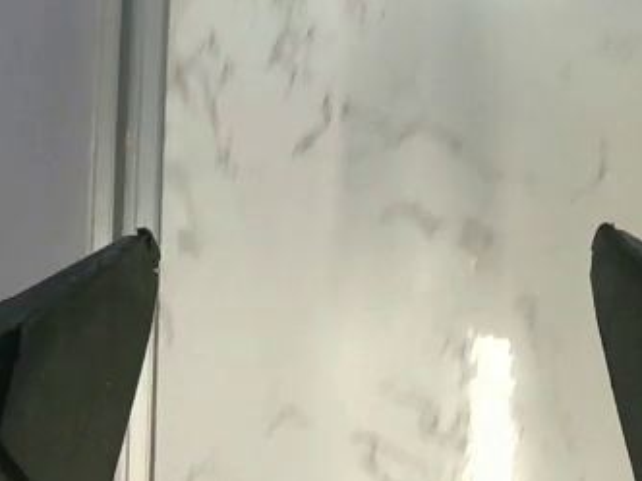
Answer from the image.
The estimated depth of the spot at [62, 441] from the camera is 0.113 metres.
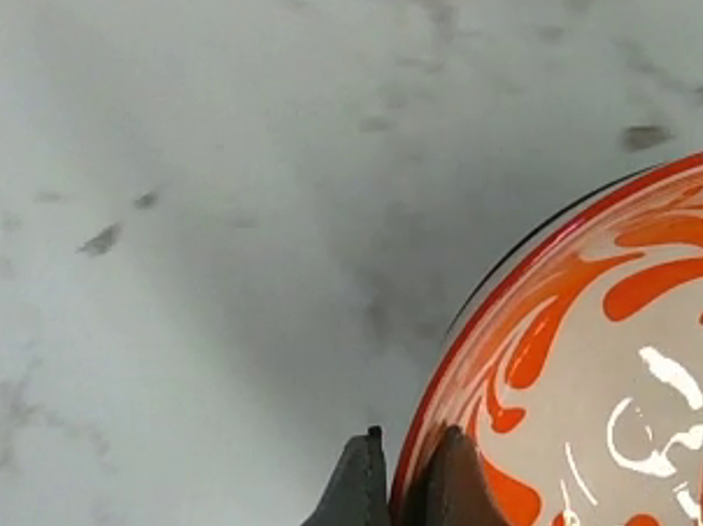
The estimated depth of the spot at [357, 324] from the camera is 0.212 metres.
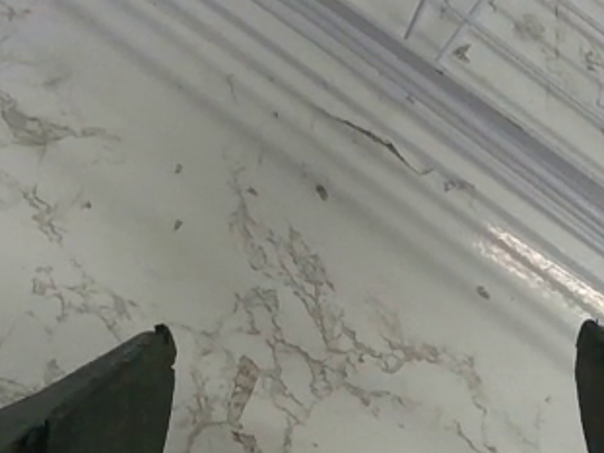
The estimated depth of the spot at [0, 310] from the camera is 0.314 metres.
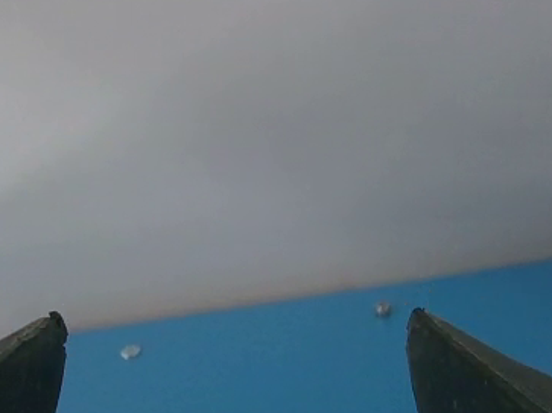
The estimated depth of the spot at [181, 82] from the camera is 0.326 metres.
